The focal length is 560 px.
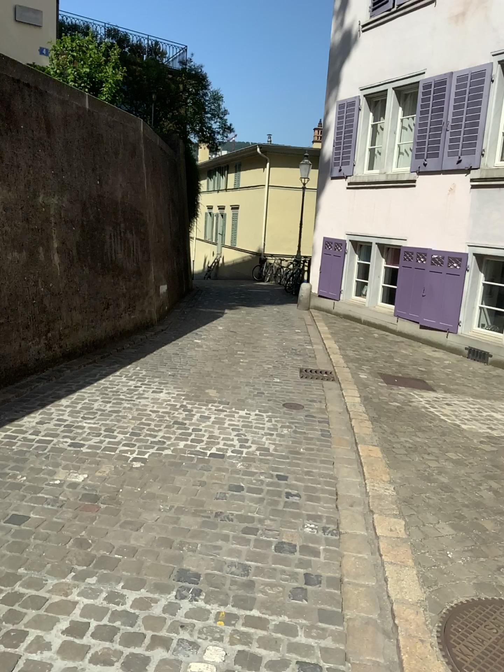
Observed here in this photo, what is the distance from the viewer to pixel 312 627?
204 cm

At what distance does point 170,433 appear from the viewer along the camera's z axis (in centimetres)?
383

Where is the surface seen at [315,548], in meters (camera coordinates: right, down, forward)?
(0.28, 0.97, 2.54)

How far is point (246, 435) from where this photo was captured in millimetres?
3912

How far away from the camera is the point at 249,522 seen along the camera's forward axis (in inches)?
107

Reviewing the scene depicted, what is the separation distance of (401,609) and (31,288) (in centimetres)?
392

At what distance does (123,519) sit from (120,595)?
56 centimetres

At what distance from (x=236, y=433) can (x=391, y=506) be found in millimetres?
1329

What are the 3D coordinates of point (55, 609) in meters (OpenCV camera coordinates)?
(-0.70, 0.98, 1.99)

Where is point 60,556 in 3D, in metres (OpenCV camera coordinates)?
(-0.79, 0.92, 2.31)

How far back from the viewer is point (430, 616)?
2.12m

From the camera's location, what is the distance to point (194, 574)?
227cm

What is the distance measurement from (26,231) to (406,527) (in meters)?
3.82

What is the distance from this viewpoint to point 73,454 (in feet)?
10.9

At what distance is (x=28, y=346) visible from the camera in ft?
15.5

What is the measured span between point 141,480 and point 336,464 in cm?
121

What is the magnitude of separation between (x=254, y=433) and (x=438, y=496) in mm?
1330

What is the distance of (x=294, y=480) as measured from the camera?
3244mm
